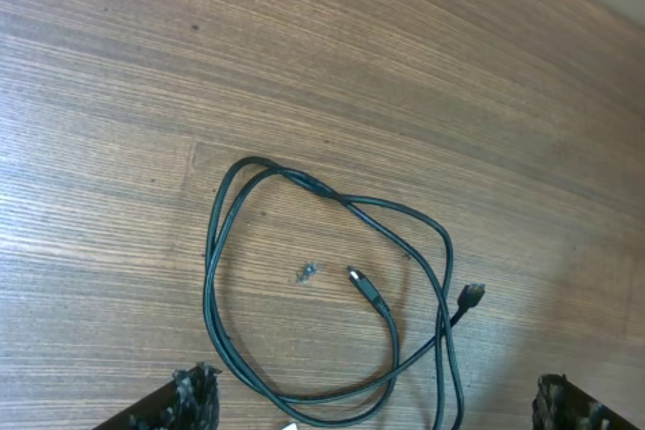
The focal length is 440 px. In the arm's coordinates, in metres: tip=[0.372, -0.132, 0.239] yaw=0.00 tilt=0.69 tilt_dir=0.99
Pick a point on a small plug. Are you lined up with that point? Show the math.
Small plug: pixel (473, 290)
Where the gripper would land if it went straight down: (241, 315)
Offset right in the picture ≈ 0.208 m
Offset up in the picture ≈ 0.020 m
Picture right, in the arm's axes = (cos(yaw), sin(yaw)) = (cos(0.00), sin(0.00)) = (1.000, 0.000)
Picture up, in the arm's axes = (-sin(yaw), cos(yaw)) = (0.000, 1.000)
Move = offset right * picture right + offset up * picture up = 0.208 * (1.000, 0.000) + 0.020 * (0.000, 1.000) = (0.208, 0.020) m
New position = tip + move = (0.372, -0.132) + (0.208, 0.020) = (0.580, -0.112) m
Distance to move = sqrt(0.208^2 + 0.020^2) = 0.209 m
Lined up (within 0.02 m)? 0.209 >= 0.02, so no
